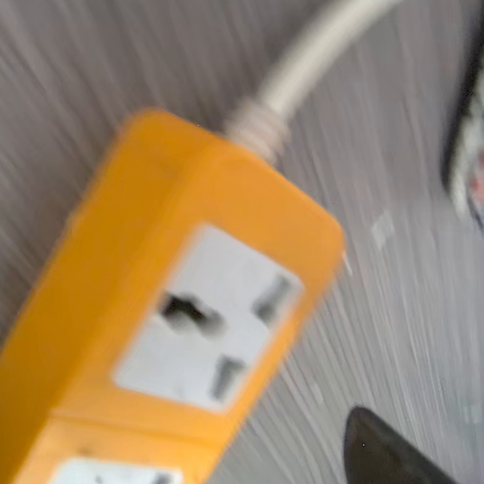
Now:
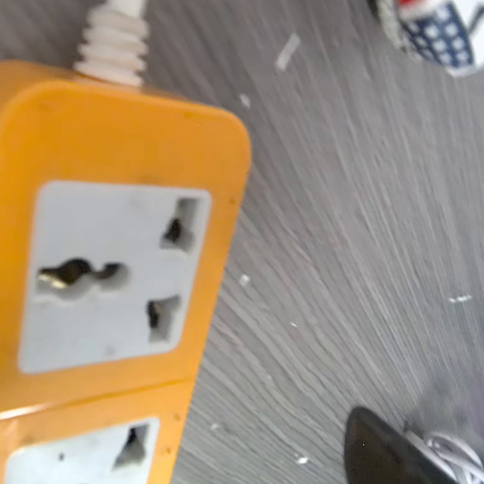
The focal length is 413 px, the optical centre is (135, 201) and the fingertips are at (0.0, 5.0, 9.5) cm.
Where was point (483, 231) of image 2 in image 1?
out of view
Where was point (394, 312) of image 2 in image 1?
[419, 419]
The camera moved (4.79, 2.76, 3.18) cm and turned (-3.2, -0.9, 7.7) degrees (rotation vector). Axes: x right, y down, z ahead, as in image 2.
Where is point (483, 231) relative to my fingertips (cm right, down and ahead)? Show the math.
Same point in image 1: out of view, so can't triangulate
Estimated depth ≈ 19.8 cm
Right of the camera = (x - centre x) × depth / focal length = (483 - 135) × 19.8 / 413 = 16.7 cm
Down from the camera = (y - centre y) × depth / focal length = (231 - 201) × 19.8 / 413 = 1.4 cm
From the fingertips = (right, down, depth) - fingertips = (16.7, 1.4, 19.8) - (0.0, 5.0, 9.5) = (16.7, -3.6, 10.3) cm
Would closing now pinch that exact spot? no
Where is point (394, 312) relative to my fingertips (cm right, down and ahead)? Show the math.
Same point in image 1: (419, 419)
Lens distortion: small
Corrected for the turn = (419, 419) rotated by (3.2, 0.9, -7.7) degrees = (446, 353)
Parallax in x = 446 - 394 = 52 px
Pixels from centre = 446 - 135 = 311 px
Depth = (focal length × move right - pixels from centre × move ahead) / parallax = (413 × 4.79 - 311 × 3.18) / 52 = (1978.27 - 988.98) / 52 = 989.29 / 52 = 19.0 cm
Right of the camera ≈ 11.9 cm
Down from the camera ≈ 4.8 cm
From the fingertips = (right, down, depth) - fingertips = (11.9, 4.8, 19.0) - (0.0, 5.0, 9.5) = (11.9, -0.2, 9.5) cm
Would closing now pinch that exact spot? no
